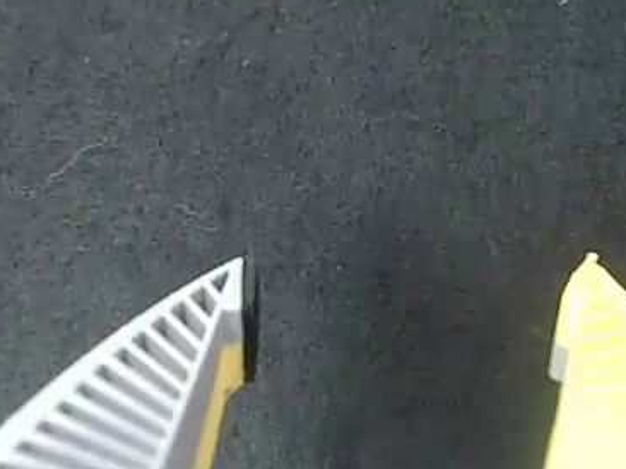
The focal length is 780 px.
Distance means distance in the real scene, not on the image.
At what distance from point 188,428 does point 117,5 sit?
0.109 m

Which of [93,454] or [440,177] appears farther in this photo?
[440,177]

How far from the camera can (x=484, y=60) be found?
0.168 m

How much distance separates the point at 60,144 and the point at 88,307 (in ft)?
0.118

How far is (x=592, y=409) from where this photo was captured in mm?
96

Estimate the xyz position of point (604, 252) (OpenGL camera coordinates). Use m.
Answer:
(0.060, -0.004, -0.165)

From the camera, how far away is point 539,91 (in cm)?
16.7

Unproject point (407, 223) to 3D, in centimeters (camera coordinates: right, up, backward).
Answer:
(2.0, 0.2, -16.6)

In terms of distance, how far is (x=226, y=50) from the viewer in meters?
0.170

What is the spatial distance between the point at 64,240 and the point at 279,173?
0.160ft

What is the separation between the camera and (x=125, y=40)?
17.1 cm

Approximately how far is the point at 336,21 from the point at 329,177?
0.115ft

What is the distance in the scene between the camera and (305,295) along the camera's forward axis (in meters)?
0.165

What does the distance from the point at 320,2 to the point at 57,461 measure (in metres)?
0.116

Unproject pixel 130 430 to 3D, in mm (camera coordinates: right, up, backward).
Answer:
(-21, -23, -92)

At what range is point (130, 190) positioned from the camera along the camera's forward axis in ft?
0.551

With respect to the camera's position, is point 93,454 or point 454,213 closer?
point 93,454

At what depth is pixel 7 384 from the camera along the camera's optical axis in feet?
0.545

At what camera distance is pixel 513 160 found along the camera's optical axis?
16.6 cm

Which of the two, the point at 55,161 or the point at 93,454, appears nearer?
the point at 93,454

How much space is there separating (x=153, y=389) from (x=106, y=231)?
0.247 feet
